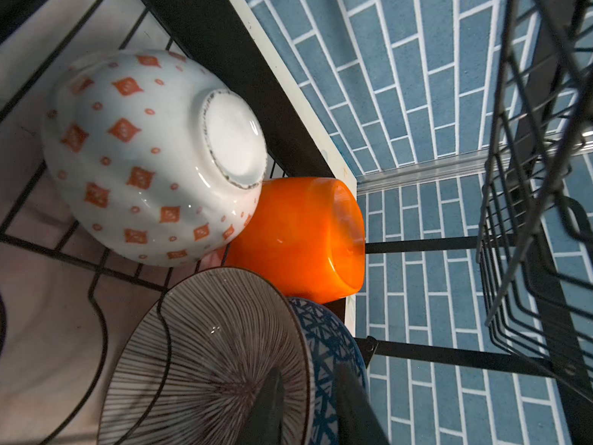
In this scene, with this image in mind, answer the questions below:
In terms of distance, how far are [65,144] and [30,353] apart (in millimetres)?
92

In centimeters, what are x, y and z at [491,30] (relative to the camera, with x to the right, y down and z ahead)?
(24.9, -22.9, 32.4)

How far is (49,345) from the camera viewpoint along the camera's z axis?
0.13 metres

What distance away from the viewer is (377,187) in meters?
0.64

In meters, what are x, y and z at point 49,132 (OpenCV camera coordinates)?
(-0.103, -0.035, 0.113)

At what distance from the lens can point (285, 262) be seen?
18.4 cm

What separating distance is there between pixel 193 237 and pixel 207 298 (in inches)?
1.61

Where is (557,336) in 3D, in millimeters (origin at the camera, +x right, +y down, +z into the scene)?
(190, 77, 176)

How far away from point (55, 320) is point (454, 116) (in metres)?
0.56

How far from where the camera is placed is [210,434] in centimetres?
14.6

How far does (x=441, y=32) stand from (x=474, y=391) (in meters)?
0.52

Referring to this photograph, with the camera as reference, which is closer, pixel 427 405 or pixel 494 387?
pixel 494 387

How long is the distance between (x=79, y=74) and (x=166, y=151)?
50 mm

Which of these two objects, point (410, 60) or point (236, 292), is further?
point (410, 60)

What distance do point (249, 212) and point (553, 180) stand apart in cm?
13.9

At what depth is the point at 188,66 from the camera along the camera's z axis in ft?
0.44

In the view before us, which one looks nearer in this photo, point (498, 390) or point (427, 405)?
point (498, 390)

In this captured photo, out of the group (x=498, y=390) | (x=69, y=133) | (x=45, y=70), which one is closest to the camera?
(x=69, y=133)

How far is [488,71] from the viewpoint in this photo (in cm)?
37.1

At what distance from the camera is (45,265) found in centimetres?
13.1

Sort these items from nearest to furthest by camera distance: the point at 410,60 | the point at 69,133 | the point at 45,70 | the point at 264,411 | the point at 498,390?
the point at 264,411, the point at 69,133, the point at 45,70, the point at 410,60, the point at 498,390

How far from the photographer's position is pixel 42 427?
0.400 feet

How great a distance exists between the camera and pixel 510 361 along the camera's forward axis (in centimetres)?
18.3
